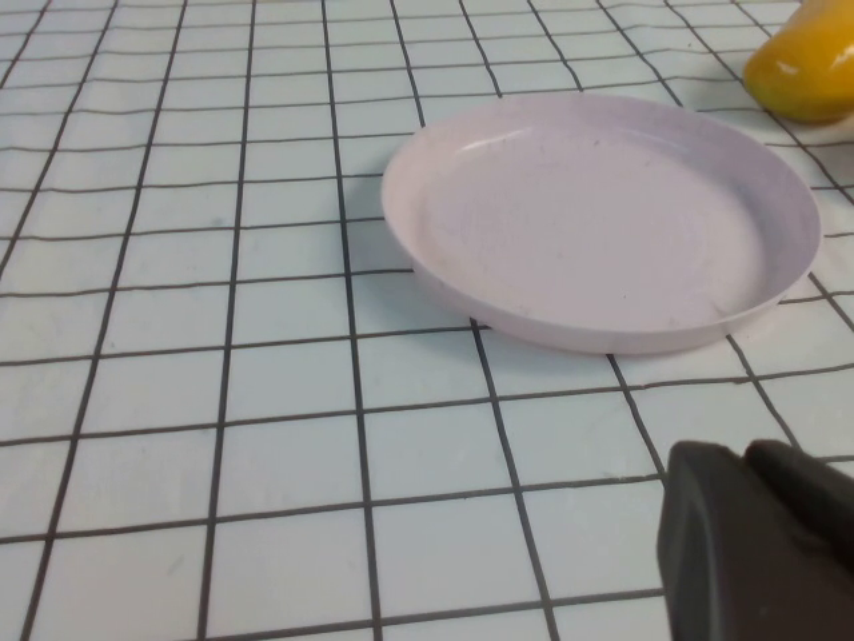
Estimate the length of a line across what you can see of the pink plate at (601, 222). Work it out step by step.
Real size ≈ 17.5 cm
Opposite edges: (382, 202), (819, 247)
Size in pixels = sqrt((819 - 382)^2 + (247 - 202)^2) = 439 px
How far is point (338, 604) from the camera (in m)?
0.228
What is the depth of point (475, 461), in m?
0.264
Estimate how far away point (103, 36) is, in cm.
51.8
